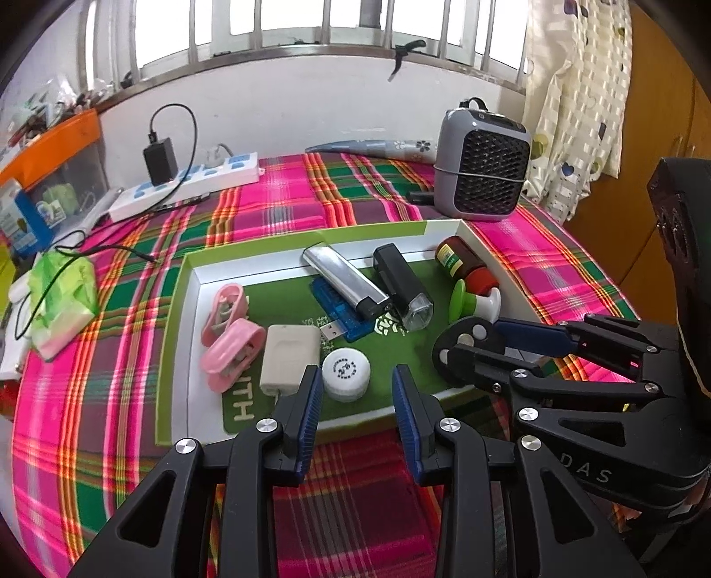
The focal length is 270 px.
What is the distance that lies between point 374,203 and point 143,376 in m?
0.28

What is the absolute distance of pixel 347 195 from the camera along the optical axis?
1.054ft

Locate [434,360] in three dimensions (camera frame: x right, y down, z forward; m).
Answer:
(0.050, 0.036, 0.164)

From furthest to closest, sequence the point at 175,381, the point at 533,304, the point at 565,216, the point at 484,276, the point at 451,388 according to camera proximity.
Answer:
the point at 565,216, the point at 533,304, the point at 484,276, the point at 451,388, the point at 175,381

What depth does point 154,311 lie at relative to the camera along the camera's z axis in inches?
7.33

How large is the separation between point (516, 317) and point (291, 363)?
16.0cm

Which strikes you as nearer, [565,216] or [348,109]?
[348,109]

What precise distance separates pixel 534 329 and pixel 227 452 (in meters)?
0.16

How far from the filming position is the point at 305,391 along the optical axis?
9.7cm

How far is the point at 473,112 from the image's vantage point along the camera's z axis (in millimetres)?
207

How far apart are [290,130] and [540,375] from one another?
0.61m

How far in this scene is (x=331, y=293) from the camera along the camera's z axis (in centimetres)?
18.7

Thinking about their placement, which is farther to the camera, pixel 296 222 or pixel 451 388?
pixel 296 222

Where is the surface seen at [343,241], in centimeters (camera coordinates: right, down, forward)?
(-0.9, -4.9, 21.6)

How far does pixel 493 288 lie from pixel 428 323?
0.181 feet

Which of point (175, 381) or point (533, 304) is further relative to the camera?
point (533, 304)

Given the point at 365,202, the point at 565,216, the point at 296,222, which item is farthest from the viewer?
the point at 565,216

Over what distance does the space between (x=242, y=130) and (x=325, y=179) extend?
0.976 feet

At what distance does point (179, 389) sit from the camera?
0.13 meters

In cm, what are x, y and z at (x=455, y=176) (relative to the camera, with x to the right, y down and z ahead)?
(10.5, -13.0, 24.9)

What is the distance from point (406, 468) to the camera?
12.8cm

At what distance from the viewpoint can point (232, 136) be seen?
46.3 centimetres

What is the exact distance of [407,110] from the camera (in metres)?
0.52
